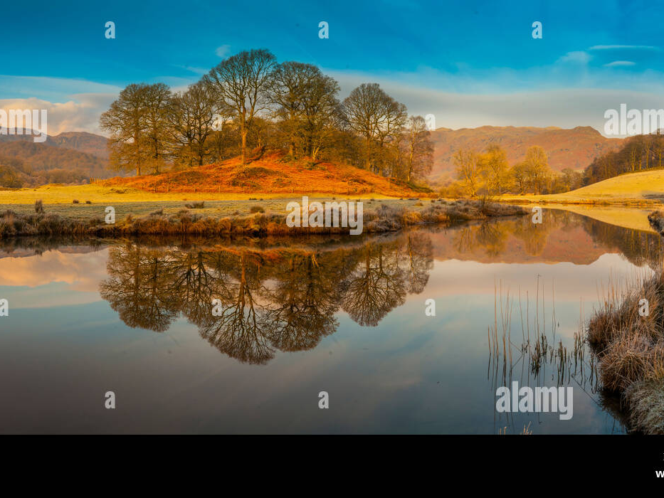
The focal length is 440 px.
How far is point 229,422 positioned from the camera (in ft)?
13.1

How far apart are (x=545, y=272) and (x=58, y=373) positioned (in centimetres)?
1097

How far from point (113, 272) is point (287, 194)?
2904 centimetres

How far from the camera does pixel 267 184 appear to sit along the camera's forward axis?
136 ft

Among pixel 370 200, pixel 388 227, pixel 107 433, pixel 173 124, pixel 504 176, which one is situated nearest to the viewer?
pixel 107 433

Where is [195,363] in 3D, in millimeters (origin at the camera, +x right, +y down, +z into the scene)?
(-1679, 1399, 5393)

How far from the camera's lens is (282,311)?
25.2 ft

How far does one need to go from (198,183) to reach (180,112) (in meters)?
10.3

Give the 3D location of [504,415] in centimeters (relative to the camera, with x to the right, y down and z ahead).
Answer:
(162, 157, 420)

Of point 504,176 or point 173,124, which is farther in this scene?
point 504,176

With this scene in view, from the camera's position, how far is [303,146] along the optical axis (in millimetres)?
47481

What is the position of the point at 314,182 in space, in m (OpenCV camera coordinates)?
(-1.69, -6.48, 42.98)

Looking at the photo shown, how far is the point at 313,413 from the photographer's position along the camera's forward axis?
13.8 feet

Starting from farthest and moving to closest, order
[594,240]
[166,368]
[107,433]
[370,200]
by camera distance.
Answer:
[370,200] > [594,240] > [166,368] > [107,433]

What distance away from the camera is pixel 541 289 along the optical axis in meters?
9.49

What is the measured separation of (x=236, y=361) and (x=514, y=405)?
3.21m

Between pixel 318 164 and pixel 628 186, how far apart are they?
55356mm

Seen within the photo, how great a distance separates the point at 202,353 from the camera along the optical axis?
5.74 m

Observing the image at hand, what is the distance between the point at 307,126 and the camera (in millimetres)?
46052

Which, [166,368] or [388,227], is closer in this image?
[166,368]

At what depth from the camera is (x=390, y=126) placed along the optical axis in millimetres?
51968

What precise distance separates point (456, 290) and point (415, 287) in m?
0.90

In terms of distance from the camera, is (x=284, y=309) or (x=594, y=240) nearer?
(x=284, y=309)
